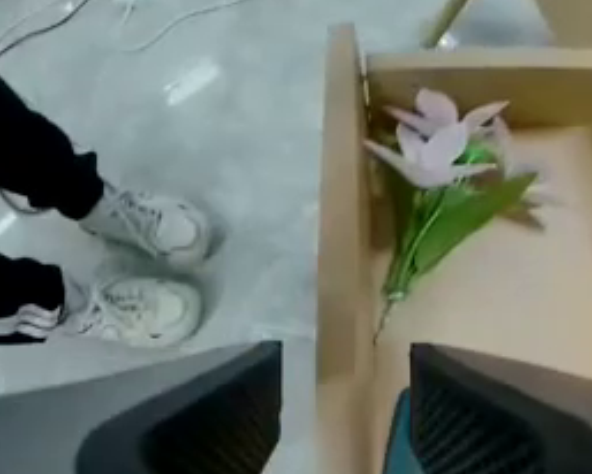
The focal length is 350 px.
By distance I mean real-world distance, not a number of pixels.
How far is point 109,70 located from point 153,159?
0.916ft

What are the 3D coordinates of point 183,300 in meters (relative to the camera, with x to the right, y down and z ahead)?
(-0.159, 0.091, 0.497)

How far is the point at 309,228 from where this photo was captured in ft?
1.838

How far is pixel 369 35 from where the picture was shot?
2.187 feet

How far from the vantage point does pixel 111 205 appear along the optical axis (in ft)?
1.548

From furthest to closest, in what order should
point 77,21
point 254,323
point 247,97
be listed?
point 77,21, point 247,97, point 254,323

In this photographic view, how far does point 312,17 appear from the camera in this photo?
689 mm

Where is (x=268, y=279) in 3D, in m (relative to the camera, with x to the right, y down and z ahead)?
(-0.043, 0.066, 0.544)

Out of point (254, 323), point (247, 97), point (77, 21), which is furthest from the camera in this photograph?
point (77, 21)

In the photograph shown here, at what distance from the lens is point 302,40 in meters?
0.668

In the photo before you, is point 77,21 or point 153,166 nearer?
point 153,166

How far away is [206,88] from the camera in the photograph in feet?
2.118

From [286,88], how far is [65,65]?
0.546 meters

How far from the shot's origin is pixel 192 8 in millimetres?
718

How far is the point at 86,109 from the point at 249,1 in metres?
0.449

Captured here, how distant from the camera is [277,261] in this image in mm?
550

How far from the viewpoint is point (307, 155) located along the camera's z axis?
59.4cm

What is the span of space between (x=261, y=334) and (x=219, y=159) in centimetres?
30.1

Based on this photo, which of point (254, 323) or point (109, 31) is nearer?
point (254, 323)

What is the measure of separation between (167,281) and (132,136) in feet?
1.002

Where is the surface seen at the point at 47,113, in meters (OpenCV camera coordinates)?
(-0.553, -0.245, 0.659)

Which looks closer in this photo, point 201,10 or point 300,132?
point 300,132

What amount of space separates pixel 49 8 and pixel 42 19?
49 millimetres
